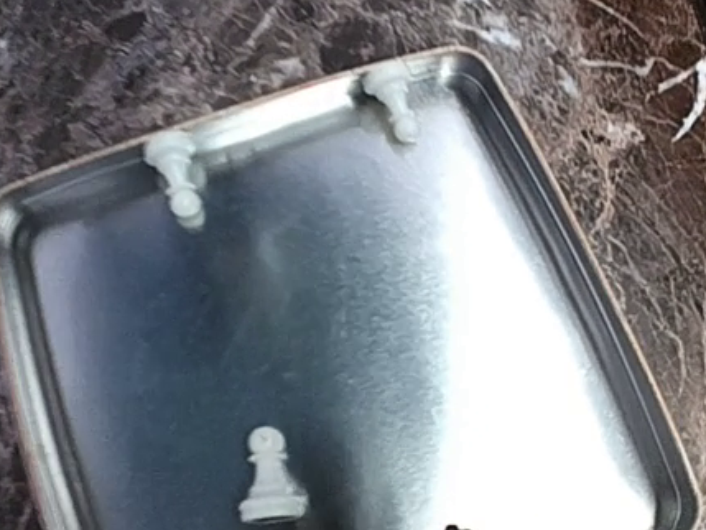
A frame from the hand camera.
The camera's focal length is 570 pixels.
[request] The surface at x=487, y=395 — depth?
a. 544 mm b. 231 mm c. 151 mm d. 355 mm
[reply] c.
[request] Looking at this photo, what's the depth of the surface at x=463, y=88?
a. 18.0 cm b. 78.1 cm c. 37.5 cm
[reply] a.
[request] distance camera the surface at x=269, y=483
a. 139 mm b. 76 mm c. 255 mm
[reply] a.
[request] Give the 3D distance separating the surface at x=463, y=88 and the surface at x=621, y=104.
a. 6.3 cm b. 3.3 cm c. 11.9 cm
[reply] a.
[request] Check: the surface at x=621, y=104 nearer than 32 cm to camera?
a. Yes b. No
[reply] a.
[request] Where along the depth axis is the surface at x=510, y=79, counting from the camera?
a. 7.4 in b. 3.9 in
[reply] a.
